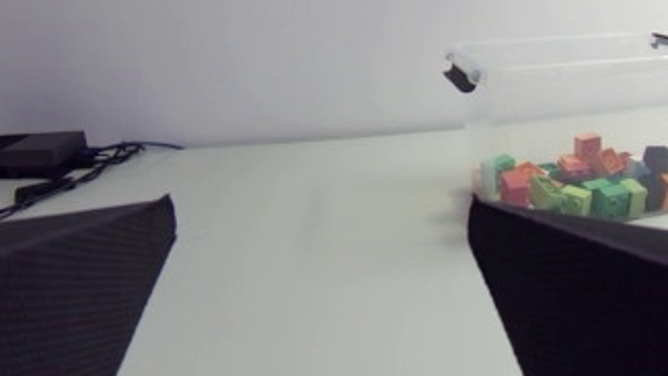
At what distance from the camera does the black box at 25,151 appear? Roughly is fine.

Approx. 69 centimetres.

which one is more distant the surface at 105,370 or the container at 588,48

The container at 588,48.

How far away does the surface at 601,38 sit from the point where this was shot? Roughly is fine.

Approx. 50 centimetres.

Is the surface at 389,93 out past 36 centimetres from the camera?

Yes.

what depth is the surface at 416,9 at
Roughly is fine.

Approx. 72 centimetres.

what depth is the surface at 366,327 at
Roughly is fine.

Approx. 36 centimetres.

